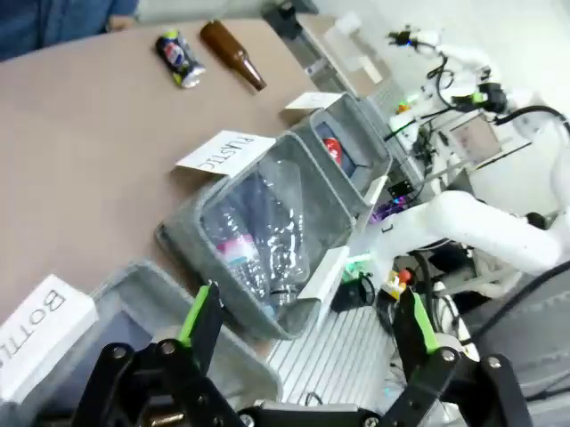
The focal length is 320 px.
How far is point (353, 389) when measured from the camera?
773 mm

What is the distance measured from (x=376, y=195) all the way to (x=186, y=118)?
1.375ft

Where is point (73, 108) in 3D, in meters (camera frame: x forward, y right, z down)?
(0.374, -0.303, -0.158)

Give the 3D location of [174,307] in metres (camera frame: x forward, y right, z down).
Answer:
(0.332, -0.122, 0.098)

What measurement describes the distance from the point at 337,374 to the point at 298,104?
670mm

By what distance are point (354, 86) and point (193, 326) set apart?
5.665 ft

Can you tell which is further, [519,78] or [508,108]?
[519,78]

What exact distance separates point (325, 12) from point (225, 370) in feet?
10.43

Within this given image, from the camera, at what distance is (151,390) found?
0.301 ft

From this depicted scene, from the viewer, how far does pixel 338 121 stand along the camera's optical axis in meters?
0.84

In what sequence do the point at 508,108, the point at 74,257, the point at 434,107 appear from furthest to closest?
the point at 434,107 → the point at 508,108 → the point at 74,257

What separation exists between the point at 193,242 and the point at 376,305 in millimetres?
766

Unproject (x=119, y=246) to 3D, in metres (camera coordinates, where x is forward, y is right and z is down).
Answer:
(0.371, -0.209, 0.036)

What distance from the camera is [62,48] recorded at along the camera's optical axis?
1.240 ft

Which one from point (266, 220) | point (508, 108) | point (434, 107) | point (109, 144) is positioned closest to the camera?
point (109, 144)

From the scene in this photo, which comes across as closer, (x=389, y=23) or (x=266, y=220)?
(x=266, y=220)

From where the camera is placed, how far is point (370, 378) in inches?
32.94

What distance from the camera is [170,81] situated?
52.4 centimetres

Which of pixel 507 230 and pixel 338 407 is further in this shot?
pixel 507 230

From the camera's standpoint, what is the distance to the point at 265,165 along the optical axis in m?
0.56

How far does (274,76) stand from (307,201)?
381 mm

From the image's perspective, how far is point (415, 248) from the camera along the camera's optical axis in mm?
828

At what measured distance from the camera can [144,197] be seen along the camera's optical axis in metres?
0.42
